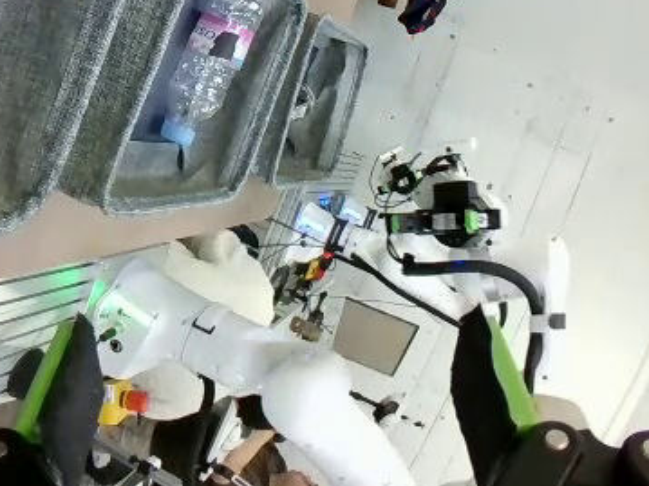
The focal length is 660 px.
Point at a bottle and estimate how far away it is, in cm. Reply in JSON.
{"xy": [223, 35], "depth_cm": 58.0}
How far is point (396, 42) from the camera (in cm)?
368.5
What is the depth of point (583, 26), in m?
3.32
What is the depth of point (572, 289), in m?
3.33
